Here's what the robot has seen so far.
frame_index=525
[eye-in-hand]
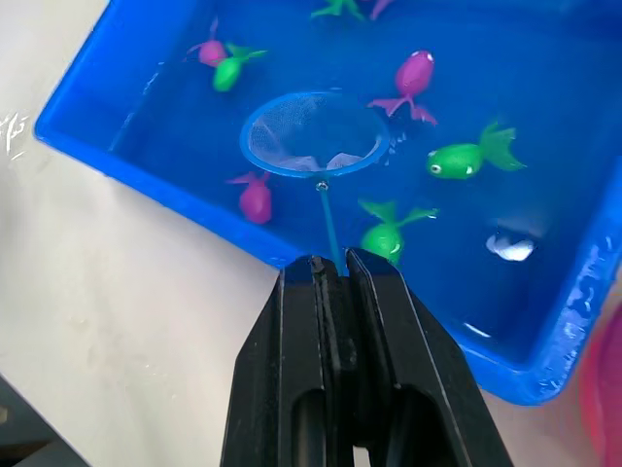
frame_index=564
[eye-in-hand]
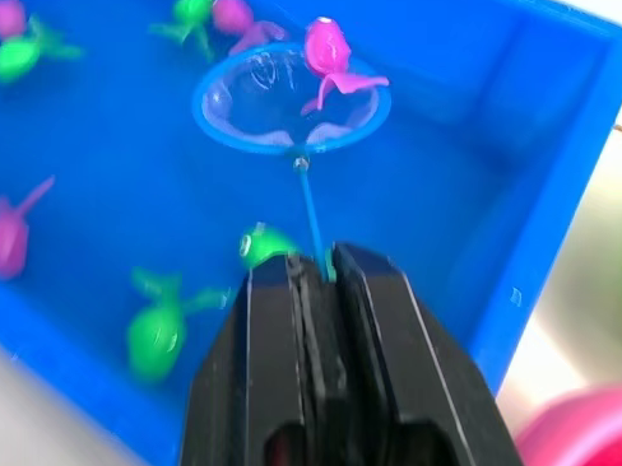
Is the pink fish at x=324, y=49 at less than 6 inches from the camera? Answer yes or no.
no
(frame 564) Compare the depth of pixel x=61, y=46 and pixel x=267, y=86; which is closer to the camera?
pixel x=267, y=86
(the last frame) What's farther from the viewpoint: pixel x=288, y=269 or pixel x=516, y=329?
pixel x=516, y=329
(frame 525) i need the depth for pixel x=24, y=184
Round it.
roughly 13 inches
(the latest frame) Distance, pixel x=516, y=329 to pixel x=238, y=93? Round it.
roughly 5 inches
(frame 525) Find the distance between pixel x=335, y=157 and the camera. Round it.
roughly 8 inches
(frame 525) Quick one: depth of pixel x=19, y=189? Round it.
roughly 13 inches
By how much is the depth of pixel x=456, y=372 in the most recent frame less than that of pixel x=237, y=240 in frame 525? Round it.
4 inches
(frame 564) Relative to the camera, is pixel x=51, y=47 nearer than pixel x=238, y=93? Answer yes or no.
no
